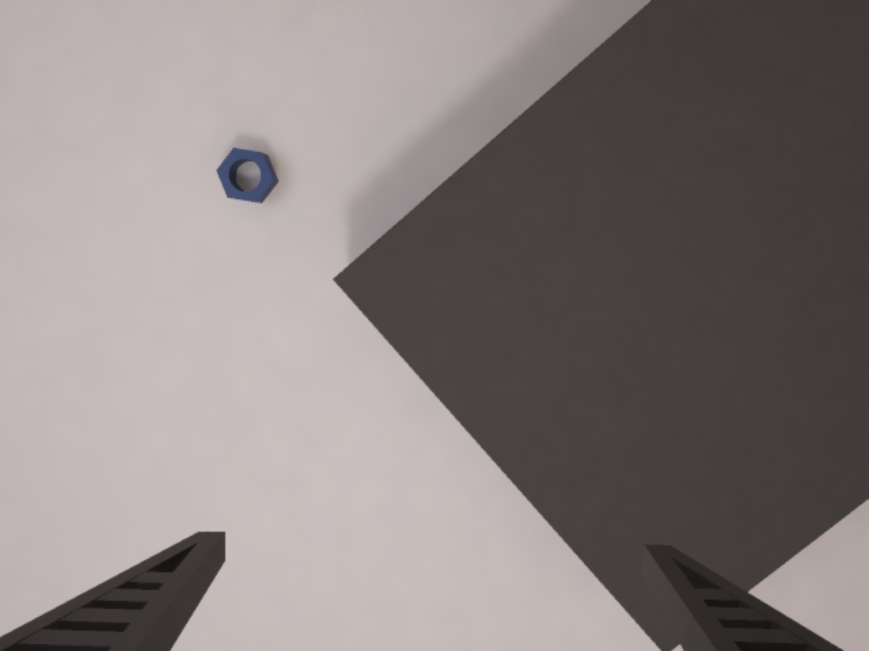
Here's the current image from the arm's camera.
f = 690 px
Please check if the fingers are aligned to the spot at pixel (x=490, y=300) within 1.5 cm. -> No.
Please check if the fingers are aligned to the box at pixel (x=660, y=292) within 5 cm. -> No.
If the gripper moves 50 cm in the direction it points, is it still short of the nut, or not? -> No.
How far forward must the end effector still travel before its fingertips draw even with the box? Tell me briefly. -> 20.1 cm ahead.
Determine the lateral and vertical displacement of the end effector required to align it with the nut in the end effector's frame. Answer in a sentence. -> Move the gripper 10.8 cm to the left and 8.6 cm up.
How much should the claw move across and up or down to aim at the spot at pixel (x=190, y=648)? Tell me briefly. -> Roughly 14.6 cm to the left and 18.9 cm down.
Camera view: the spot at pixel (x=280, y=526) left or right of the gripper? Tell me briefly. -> Looks like left.
